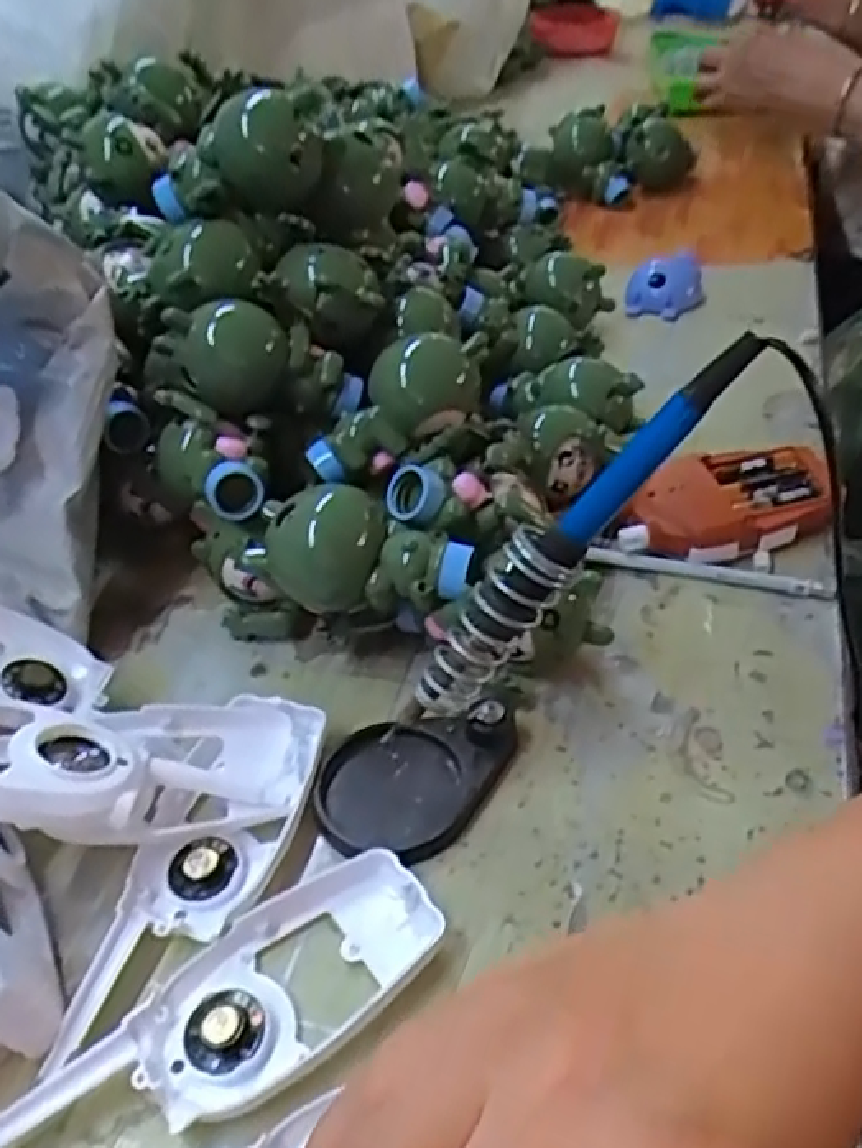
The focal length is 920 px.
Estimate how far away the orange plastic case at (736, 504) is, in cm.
50.0
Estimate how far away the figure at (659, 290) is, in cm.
73.4
